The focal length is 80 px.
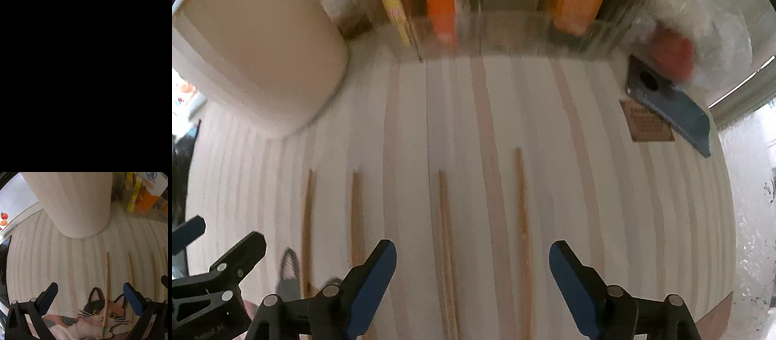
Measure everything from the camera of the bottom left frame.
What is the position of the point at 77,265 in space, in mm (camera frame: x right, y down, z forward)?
(-14, 19, 157)

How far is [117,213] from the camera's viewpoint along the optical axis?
0.172 m

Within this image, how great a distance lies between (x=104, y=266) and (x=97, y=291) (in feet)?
0.164

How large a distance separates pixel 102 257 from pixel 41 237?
0.171 metres

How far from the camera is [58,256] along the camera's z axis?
171 mm

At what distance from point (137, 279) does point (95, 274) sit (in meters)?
0.086

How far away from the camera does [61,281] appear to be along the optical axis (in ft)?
0.506

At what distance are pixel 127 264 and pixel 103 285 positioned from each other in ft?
0.204

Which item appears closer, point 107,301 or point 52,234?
point 107,301

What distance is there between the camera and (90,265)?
152 mm

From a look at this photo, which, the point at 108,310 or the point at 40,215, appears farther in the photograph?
the point at 40,215

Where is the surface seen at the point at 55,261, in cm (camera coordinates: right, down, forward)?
(-6.5, 1.1, 16.9)

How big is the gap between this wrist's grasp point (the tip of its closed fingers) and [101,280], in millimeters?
24

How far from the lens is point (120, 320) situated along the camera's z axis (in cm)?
10.9

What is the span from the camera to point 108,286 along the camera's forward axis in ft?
0.440

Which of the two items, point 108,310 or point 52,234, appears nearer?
point 108,310

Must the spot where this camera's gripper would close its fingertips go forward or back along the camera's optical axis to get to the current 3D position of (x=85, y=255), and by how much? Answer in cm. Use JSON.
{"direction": "forward", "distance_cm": 3.1}

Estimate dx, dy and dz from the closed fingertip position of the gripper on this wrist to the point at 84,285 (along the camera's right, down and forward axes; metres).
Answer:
(-0.011, 0.012, 0.016)

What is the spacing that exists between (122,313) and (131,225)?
202mm

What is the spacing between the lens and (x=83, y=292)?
5.52 inches

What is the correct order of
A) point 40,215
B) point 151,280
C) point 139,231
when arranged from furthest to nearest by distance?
point 40,215, point 139,231, point 151,280

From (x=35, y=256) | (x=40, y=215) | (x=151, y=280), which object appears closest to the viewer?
(x=151, y=280)

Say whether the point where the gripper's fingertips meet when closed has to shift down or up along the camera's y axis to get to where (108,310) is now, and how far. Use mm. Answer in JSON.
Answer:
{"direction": "down", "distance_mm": 64}

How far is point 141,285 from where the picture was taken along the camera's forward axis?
119mm

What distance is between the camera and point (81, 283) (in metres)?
0.146

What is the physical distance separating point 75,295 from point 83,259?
0.073 m

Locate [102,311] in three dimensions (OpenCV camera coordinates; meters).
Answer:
(0.035, 0.108, 0.123)
